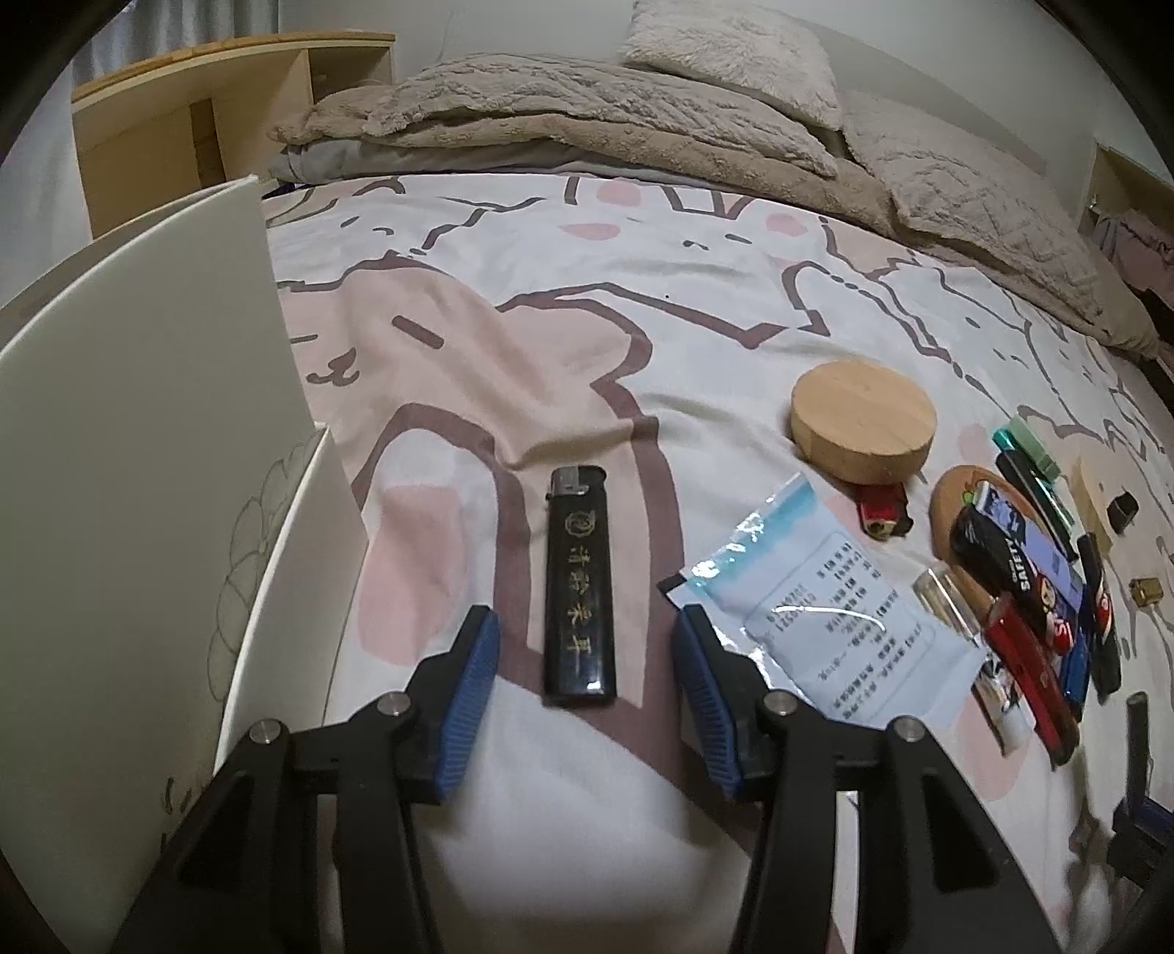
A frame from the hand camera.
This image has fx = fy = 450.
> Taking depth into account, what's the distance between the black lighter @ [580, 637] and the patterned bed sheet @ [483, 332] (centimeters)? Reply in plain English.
The patterned bed sheet @ [483, 332] lies at a distance from the black lighter @ [580, 637] of about 15.3 centimetres.
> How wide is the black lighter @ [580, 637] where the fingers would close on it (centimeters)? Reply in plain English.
The real-world width of the black lighter @ [580, 637] is close to 1.8 centimetres.
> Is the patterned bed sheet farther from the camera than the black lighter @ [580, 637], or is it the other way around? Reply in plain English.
Of the patterned bed sheet and the black lighter @ [580, 637], the one with the larger depth is the patterned bed sheet.
